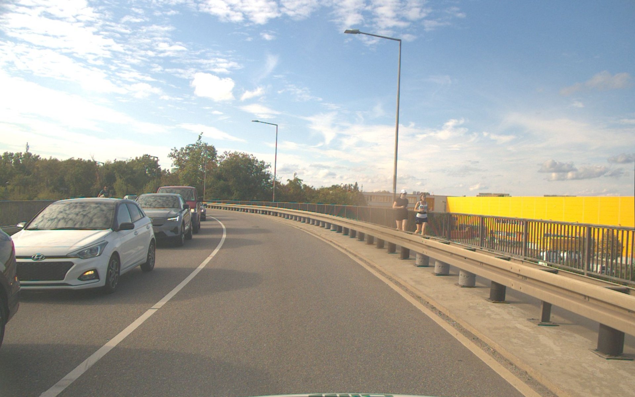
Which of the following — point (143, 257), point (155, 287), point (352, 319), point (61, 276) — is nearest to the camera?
point (352, 319)

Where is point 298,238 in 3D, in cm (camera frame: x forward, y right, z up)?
(2002, -91, -154)

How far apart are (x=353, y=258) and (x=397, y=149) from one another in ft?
39.4

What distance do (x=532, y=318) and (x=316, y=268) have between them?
5.89 metres

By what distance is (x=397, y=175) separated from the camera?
80.9 feet

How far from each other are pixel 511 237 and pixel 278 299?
297 inches

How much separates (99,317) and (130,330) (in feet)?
3.45

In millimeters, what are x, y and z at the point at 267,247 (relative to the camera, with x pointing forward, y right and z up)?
(16243, -1670, -1515)

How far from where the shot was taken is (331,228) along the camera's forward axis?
24.2m

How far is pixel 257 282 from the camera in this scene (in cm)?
968

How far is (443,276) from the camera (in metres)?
9.85

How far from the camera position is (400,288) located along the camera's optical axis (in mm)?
9116

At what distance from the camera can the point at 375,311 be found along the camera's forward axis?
724 cm

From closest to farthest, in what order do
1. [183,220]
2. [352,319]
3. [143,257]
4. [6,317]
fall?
[6,317], [352,319], [143,257], [183,220]

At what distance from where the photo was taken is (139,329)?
6178mm

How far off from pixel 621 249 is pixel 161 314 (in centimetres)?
758

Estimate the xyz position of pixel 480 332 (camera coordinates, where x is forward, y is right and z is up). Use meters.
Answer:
(6.07, 1.80, -1.48)

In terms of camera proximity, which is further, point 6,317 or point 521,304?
point 521,304

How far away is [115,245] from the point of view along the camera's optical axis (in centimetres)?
861

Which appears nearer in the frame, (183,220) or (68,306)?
(68,306)

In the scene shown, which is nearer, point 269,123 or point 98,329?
point 98,329

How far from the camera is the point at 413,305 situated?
763 centimetres

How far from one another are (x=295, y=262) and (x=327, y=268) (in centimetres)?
135
